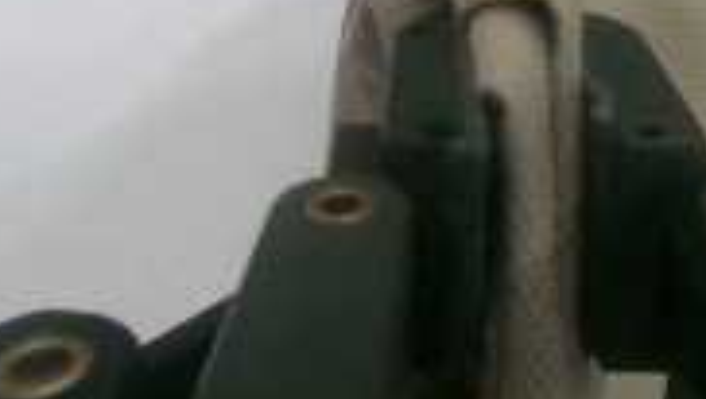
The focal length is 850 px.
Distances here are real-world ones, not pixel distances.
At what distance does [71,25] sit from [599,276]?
0.208 metres

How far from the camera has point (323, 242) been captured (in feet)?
0.242

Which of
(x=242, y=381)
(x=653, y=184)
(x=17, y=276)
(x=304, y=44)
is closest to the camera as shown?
(x=242, y=381)

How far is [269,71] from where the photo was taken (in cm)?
25.7

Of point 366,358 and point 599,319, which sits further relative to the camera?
point 599,319

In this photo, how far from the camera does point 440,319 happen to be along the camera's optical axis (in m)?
0.087

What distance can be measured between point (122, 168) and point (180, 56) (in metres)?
0.044

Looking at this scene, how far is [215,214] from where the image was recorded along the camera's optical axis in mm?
224

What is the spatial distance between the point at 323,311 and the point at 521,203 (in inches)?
1.36

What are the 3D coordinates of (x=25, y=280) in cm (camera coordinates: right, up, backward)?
(-7.5, -1.9, -20.5)

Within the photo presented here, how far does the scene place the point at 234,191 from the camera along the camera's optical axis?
229mm

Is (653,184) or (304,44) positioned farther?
(304,44)

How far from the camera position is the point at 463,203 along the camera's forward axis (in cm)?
8.3

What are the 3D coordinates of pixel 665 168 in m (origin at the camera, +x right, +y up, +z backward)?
(0.031, 0.003, -0.080)

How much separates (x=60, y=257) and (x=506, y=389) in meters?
0.148

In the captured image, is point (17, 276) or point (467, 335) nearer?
point (467, 335)

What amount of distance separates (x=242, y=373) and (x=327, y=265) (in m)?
0.014

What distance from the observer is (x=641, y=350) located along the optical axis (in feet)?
0.290

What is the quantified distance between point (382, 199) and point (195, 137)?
166mm

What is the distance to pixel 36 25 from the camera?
0.829ft

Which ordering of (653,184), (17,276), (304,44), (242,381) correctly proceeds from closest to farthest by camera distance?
(242,381) → (653,184) → (17,276) → (304,44)

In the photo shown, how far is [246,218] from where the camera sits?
22.5 centimetres

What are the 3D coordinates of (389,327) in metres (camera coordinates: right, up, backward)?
(0.003, -0.009, -0.063)
